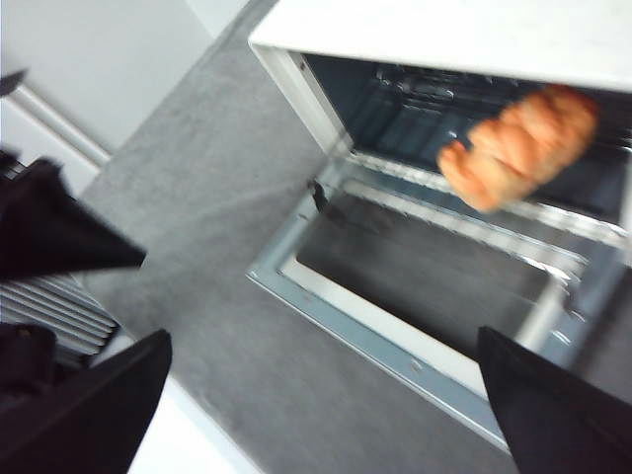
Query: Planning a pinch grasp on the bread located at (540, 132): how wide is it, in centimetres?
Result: 5.9 centimetres
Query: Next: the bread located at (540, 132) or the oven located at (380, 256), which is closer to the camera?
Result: The bread
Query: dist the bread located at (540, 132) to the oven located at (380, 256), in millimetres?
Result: 198 millimetres
